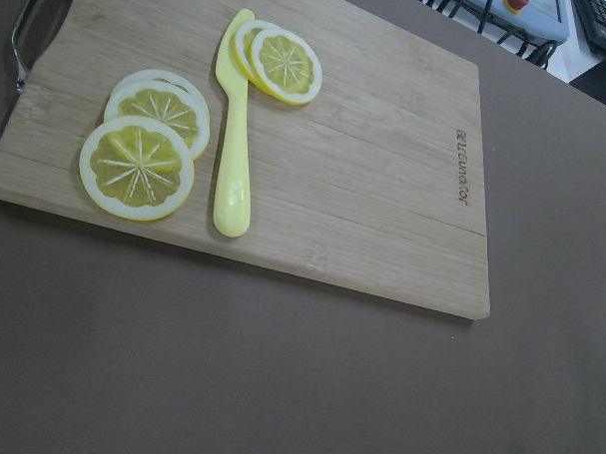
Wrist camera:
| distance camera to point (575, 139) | 0.49 metres |
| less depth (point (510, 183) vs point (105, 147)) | point (105, 147) |
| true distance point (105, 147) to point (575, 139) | 0.47 metres |
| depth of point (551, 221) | 0.43 metres |
